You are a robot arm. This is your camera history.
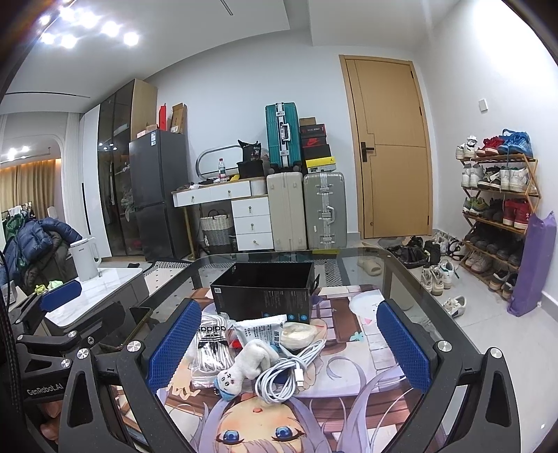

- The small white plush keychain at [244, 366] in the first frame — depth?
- 0.2 meters
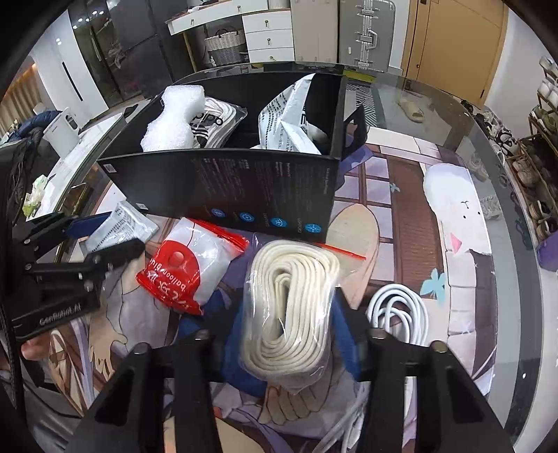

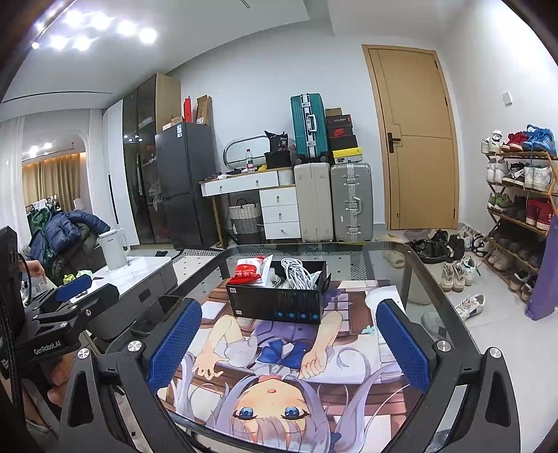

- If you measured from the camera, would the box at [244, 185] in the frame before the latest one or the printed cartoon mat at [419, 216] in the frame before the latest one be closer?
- The box
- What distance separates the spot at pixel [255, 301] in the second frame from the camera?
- 0.1 meters
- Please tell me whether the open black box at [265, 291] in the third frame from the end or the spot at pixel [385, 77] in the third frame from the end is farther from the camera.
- The spot at pixel [385, 77] in the third frame from the end
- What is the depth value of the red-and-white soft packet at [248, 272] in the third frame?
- 0.4 meters
